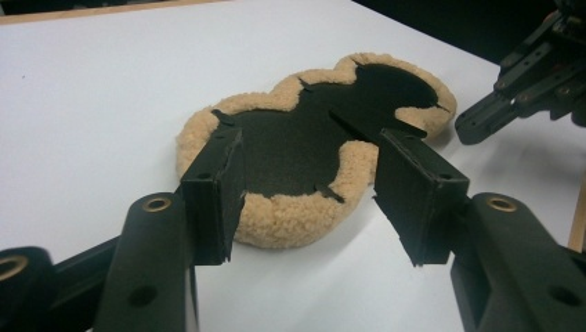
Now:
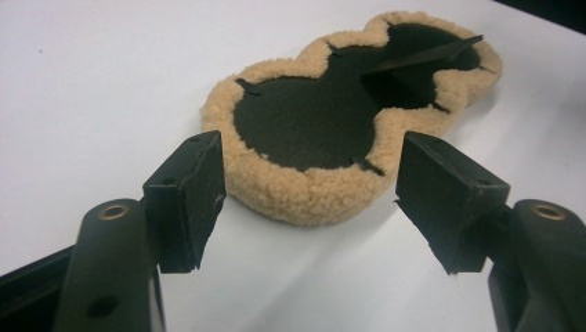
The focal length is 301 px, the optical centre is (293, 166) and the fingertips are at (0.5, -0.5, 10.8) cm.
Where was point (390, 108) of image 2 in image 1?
[353, 141]
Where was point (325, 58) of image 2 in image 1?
[297, 93]
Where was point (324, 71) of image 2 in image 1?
[295, 105]
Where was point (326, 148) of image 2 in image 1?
[293, 177]
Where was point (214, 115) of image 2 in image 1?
[189, 143]
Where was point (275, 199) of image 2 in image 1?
[242, 223]
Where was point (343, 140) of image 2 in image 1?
[309, 169]
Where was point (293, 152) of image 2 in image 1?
[262, 180]
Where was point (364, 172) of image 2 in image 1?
[325, 199]
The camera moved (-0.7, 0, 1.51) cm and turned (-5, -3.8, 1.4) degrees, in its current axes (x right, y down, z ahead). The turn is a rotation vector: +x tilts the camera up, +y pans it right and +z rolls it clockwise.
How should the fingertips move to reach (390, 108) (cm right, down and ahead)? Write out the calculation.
Same point in image 1: (353, 141)
Lens distortion: small
Corrected for the turn = (353, 141) rotated by (5, 3.8, -1.4) degrees = (374, 112)
Disparity in x = 374 − 390 = -16 px
Pixels from centre = 374 − 293 = 81 px
Depth = (focal length × move right − pixels from centre × move ahead) ÷ disparity = (301 × (-0.7) − 81 × 1.51) ÷ (-16) = (-210.7 − 122.31) ÷ (-16) = -333.01 ÷ (-16) = 20.8 cm
Right of the camera = (x − centre x) × depth ÷ focal length = (390 − 293) × 20.8 ÷ 301 = 6.7 cm
Down from the camera = (y − centre y) × depth ÷ focal length = (108 − 166) × 20.8 ÷ 301 = -4.0 cm
From the fingertips = (right, down, depth) − fingertips = (6.7, -4.0, 20.8) − (0.5, -0.5, 10.8) = (6.2, -3.5, 10.0) cm
Is that point where the fingertips would close? no
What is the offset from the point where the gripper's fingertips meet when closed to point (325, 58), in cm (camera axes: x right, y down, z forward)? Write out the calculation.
Same point in image 1: (297, 93)
Lens distortion: small
Corrected for the turn = (297, 93) rotated by (5, 3.8, -1.4) degrees = (315, 64)
Disparity in x = 315 − 325 = -10 px
Pixels from centre = 315 − 293 = 22 px
Depth = (focal length × move right − pixels from centre × move ahead) ÷ disparity = (301 × (-0.7) − 22 × 1.51) ÷ (-10) = (-210.7 − 33.22) ÷ (-10) = -243.92 ÷ (-10) = 24.4 cm
Right of the camera = (x − centre x) × depth ÷ focal length = (325 − 293) × 24.4 ÷ 301 = 2.6 cm
Down from the camera = (y − centre y) × depth ÷ focal length = (58 − 166) × 24.4 ÷ 301 = -8.8 cm
From the fingertips = (right, down, depth) − fingertips = (2.6, -8.8, 24.4) − (0.5, -0.5, 10.8) = (2.1, -8.3, 13.6) cm
Is that point where the fingertips would close? no
